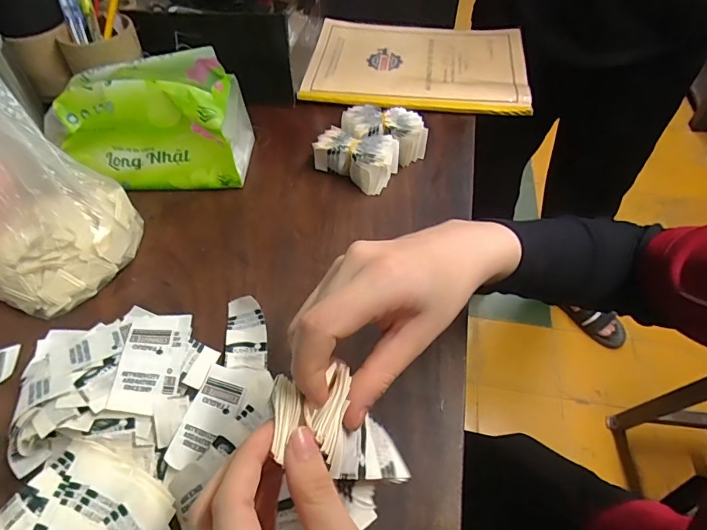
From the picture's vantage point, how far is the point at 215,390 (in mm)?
336

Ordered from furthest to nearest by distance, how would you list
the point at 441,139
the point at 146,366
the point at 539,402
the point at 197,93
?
the point at 539,402 → the point at 441,139 → the point at 197,93 → the point at 146,366

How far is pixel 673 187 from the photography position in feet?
5.597

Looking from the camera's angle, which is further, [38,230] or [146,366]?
[38,230]

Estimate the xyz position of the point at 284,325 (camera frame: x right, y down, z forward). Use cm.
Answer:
(-6.0, 5.2, 38.2)

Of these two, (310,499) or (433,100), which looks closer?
(310,499)

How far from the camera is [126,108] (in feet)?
1.399

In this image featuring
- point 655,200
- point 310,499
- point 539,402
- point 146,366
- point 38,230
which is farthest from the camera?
point 655,200

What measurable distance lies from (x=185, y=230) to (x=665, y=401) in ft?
3.138

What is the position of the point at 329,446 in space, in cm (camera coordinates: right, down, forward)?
(-1.1, 8.2, 20.2)

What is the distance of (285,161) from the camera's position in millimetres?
514

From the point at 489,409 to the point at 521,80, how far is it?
0.792 m

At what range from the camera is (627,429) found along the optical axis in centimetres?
105.9

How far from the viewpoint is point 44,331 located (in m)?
0.372

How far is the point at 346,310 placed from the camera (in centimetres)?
19.7

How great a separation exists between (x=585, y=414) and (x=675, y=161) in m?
1.072

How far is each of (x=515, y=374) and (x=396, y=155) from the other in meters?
0.835

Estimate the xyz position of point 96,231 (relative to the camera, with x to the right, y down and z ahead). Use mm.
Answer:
(-222, -29, 374)

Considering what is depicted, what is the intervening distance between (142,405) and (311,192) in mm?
270

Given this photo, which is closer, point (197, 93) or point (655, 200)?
point (197, 93)

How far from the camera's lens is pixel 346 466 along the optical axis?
215 millimetres

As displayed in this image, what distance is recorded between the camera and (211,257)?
42.5 cm

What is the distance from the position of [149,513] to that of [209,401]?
80mm
